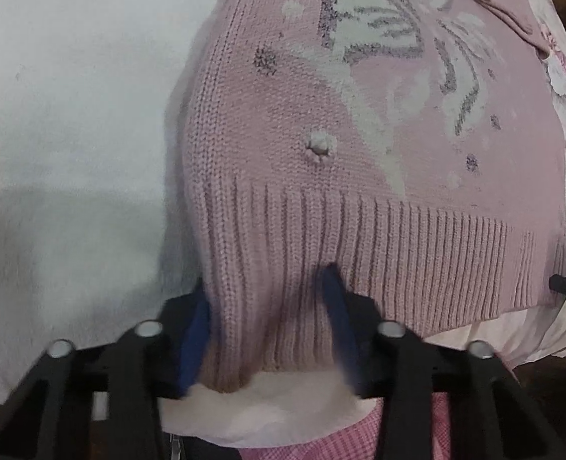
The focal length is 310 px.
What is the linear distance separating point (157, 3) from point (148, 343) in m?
0.130

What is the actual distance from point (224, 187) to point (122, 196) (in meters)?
0.036

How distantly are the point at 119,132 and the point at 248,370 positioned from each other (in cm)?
9.9

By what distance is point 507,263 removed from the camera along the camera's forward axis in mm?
195

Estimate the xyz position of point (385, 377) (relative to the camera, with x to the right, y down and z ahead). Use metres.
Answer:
(0.025, 0.037, 0.066)

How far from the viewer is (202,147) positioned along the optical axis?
0.320ft

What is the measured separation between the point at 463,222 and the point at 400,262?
6.1 cm

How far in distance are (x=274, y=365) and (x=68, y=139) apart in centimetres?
11.5

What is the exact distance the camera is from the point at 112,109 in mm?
92

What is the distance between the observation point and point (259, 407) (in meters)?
0.120

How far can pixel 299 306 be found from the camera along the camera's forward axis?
116 mm

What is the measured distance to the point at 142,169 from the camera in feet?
0.321

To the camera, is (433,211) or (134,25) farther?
(433,211)

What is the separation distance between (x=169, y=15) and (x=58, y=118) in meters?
0.063

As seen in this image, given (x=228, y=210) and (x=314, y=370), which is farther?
(x=314, y=370)

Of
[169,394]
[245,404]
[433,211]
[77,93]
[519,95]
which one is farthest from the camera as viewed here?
[519,95]

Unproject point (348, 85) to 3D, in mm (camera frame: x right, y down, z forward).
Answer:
(31, -65, 128)

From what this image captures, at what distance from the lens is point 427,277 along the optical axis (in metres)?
0.148

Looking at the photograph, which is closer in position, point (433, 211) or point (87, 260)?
point (87, 260)

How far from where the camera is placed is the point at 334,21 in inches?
4.95

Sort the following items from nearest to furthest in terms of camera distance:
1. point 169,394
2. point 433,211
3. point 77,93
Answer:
point 169,394 < point 77,93 < point 433,211

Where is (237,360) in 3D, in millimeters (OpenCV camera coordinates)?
(-16, 48, 105)

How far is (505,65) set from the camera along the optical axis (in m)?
0.229
